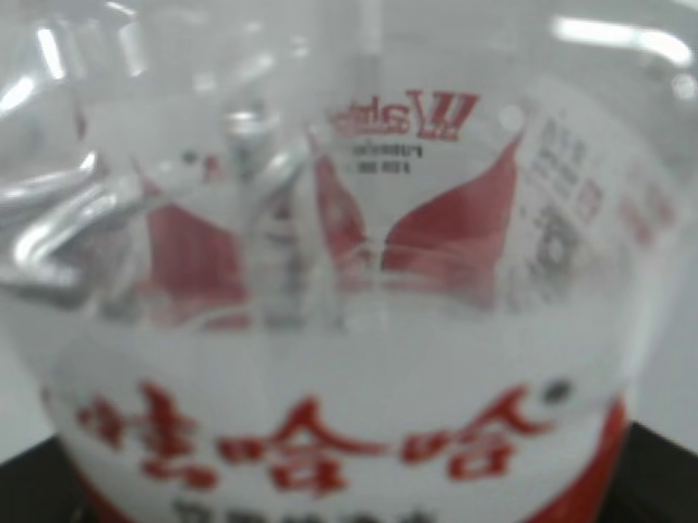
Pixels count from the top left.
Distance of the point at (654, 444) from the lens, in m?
0.070 meters
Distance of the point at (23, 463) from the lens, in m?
0.068 meters
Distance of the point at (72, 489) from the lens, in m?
0.062 meters
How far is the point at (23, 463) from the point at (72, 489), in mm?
12 millimeters
